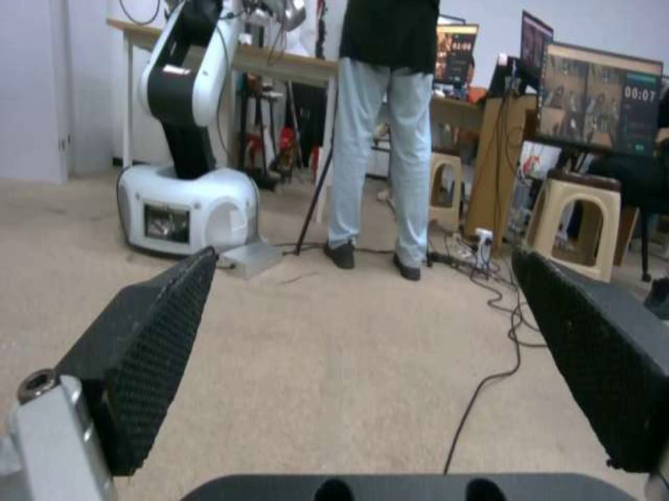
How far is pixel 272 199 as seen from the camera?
237.7 centimetres

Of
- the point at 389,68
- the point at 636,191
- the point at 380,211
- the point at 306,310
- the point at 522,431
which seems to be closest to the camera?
the point at 522,431

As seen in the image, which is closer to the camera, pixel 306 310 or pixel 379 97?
pixel 306 310

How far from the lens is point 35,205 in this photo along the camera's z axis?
148.3cm

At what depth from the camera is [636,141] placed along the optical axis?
161.2 centimetres

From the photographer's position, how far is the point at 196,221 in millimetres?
1207

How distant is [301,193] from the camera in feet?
8.737

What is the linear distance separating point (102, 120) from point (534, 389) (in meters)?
2.664

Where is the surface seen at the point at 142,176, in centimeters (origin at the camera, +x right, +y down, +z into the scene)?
(-69.6, -19.9, 121.8)

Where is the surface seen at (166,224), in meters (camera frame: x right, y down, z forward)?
(-0.603, -0.068, 1.205)

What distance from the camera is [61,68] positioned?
5.992 ft

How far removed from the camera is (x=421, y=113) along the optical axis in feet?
4.711

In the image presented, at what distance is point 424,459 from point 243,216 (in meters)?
0.944

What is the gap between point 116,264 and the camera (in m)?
1.136

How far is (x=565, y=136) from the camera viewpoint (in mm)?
1597

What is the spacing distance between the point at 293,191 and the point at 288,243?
1.078 metres

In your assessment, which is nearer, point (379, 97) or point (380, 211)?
point (379, 97)

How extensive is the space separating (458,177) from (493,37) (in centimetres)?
237.3

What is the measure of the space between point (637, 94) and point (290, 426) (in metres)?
1.988

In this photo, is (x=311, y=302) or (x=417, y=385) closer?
(x=417, y=385)

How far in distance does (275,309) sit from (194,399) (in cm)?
39.9

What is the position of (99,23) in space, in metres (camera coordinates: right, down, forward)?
(-1.491, -1.075, 2.123)

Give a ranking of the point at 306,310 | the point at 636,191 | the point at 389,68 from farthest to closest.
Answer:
the point at 636,191 > the point at 389,68 > the point at 306,310
